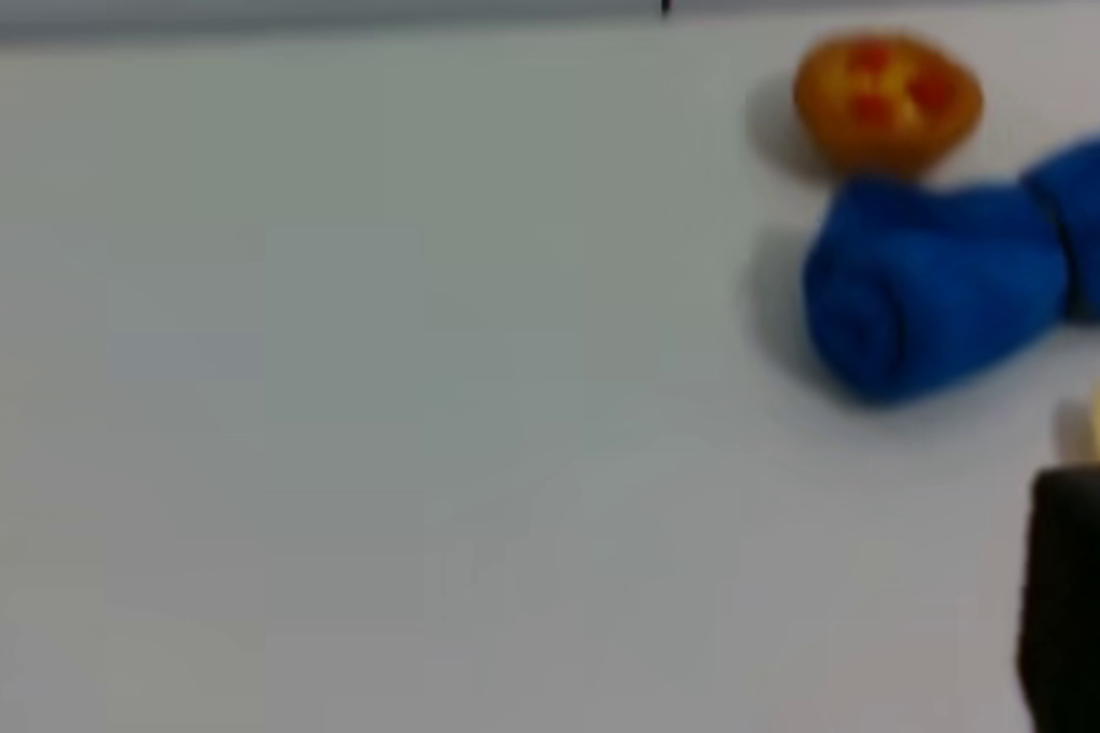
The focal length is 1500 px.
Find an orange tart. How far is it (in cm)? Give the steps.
Location: (885, 97)
Endpoints: (796, 105), (982, 105)
Span in the image = 982 - 796 = 186 px
True span: about 6.8 cm
Depth = focal length * true span / span in the image = 1500 * 6.8 / 186 = 54.8 cm
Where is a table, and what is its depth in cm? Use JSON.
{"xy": [248, 335], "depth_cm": 55.0}
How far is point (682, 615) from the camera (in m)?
0.459
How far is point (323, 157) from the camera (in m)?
0.627
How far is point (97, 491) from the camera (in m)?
0.499
